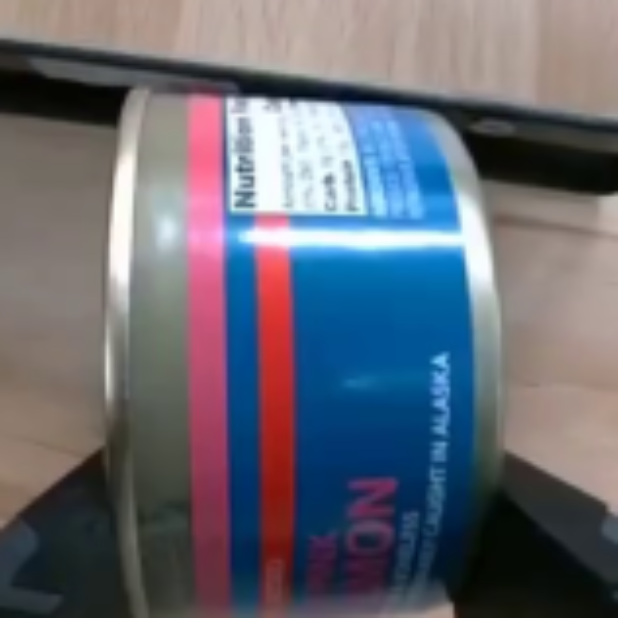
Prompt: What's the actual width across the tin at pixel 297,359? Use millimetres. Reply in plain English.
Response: The real-world width of the tin at pixel 297,359 is close to 43 millimeters.

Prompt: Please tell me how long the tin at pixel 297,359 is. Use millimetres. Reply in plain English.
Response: At full length, the tin at pixel 297,359 measures close to 65 millimeters.

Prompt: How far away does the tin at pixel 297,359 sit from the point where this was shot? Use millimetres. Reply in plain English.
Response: The camera is separated from the tin at pixel 297,359 by 75 millimeters.

